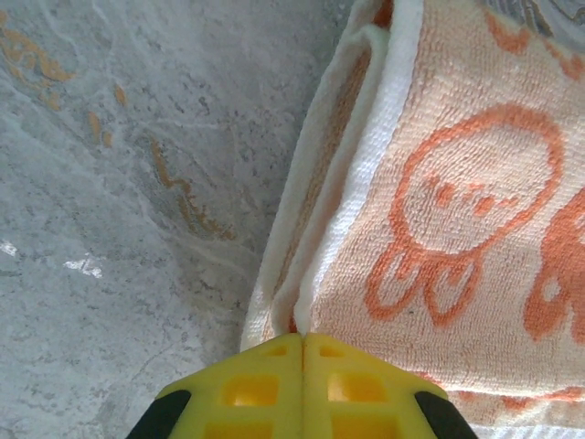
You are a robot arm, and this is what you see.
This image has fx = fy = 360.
Input: Say whether the surface at x=277, y=269 is located less than 200 mm from the camera that shot this.
Output: Yes.
Input: From the camera, how far is the surface at x=383, y=144?
Output: 74 mm.
Input: What's the z-distance of the surface at x=547, y=71 from the camera?
Output: 84 mm.
